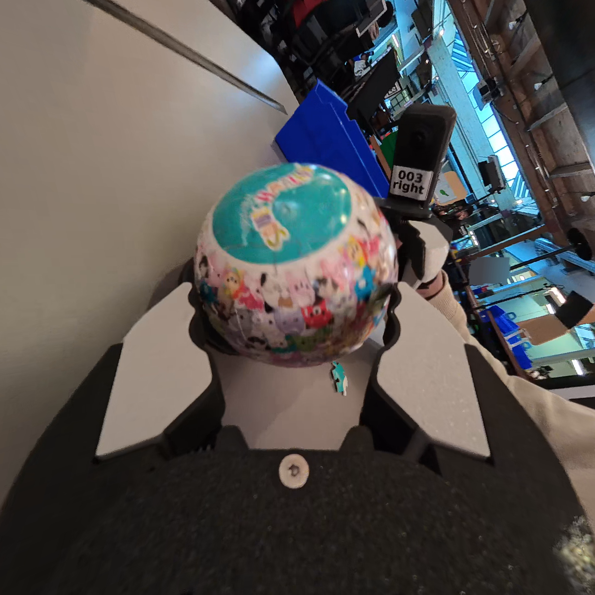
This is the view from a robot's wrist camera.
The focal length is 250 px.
* **the spot at pixel (331, 58) depth value:** 277.2cm.
* **distance from camera to the puzzle ball near (294, 289):** 10.8cm.
* **the blue bin near (328, 141) range from camera:** 38.1cm.
* **depth to the grey table near (96, 161):** 16.8cm.
